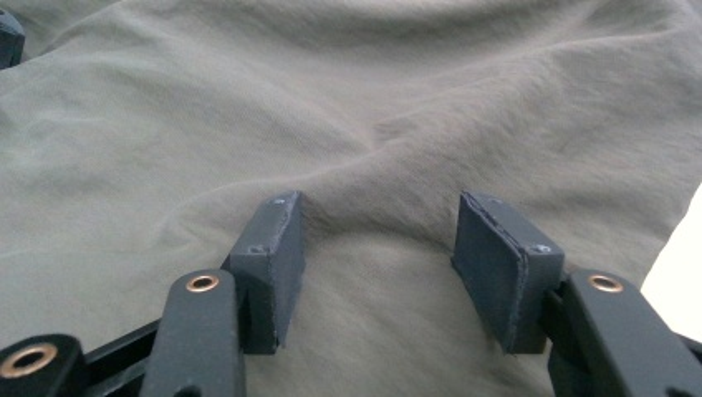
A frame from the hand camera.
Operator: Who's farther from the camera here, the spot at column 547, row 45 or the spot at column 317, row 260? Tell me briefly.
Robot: The more distant is the spot at column 547, row 45.
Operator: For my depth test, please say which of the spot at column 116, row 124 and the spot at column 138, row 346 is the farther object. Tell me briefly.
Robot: That would be the spot at column 116, row 124.
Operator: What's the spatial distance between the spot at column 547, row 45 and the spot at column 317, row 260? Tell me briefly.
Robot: Somewhere around 14.3cm.
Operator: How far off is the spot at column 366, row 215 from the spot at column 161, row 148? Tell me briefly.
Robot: 8.5cm
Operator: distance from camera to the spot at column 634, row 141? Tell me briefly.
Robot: It's 13.2cm away.
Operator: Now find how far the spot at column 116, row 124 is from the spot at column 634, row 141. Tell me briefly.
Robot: About 19.9cm.
